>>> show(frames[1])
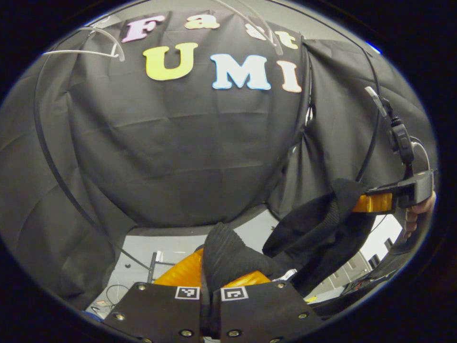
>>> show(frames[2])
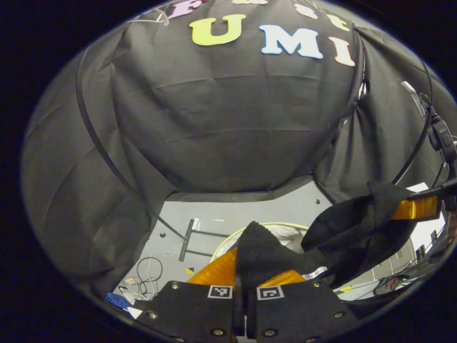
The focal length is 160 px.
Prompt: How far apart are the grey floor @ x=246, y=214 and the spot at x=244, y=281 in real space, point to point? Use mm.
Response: 945

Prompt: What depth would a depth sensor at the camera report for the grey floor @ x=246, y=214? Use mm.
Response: 982

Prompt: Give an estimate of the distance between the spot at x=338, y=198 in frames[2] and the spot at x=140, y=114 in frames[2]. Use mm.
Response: 1496

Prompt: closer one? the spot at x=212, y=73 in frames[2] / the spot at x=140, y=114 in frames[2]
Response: spot at x=212, y=73 in frames[2]

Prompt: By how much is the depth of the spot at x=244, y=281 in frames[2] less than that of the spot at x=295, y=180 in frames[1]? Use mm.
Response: 1038

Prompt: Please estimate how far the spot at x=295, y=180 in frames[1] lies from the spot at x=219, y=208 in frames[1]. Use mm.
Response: 639

